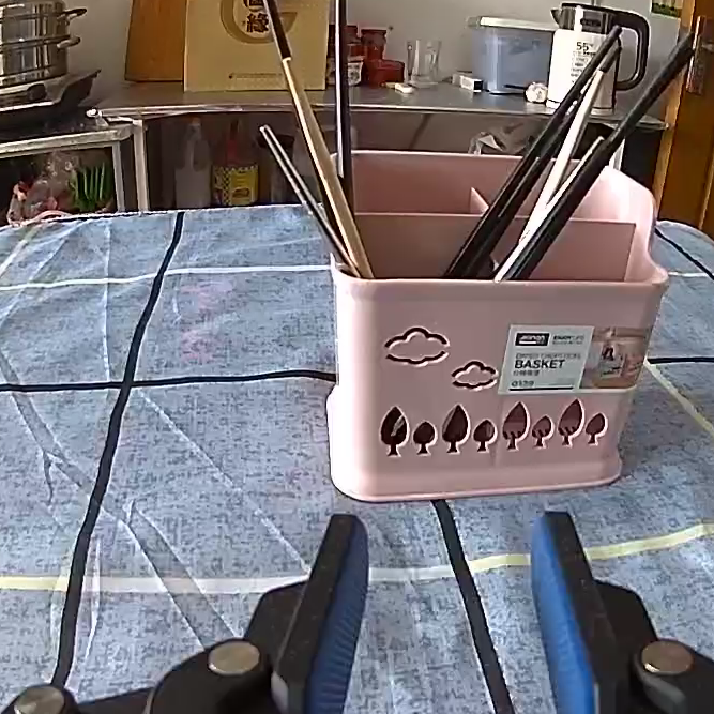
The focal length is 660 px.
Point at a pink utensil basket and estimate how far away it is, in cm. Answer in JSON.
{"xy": [469, 386], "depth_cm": 28.4}
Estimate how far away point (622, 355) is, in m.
0.290
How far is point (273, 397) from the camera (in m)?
0.360
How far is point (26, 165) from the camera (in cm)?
116.1
